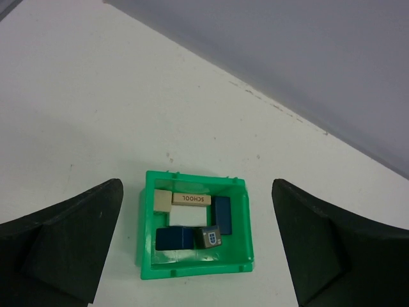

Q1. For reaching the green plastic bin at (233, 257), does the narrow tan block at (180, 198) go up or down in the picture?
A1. down

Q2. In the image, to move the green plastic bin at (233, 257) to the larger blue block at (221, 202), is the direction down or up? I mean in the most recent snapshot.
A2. up

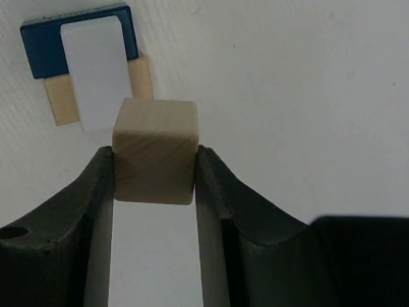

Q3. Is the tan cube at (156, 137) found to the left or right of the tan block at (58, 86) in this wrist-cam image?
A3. right

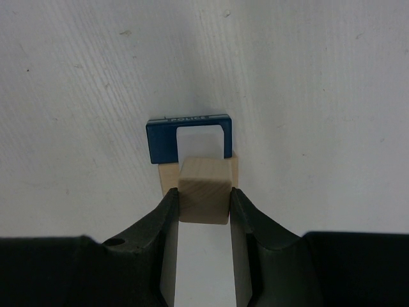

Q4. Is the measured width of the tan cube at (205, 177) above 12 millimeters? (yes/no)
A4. yes

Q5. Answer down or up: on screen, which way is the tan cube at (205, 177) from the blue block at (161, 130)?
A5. down

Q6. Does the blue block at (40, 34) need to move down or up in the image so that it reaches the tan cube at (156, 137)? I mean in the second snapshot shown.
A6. down

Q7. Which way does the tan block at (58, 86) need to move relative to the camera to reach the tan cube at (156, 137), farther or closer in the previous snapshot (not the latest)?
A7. closer

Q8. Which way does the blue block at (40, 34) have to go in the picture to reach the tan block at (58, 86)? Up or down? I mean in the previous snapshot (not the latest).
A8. down

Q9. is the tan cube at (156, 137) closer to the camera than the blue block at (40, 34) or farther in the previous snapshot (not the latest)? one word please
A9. closer

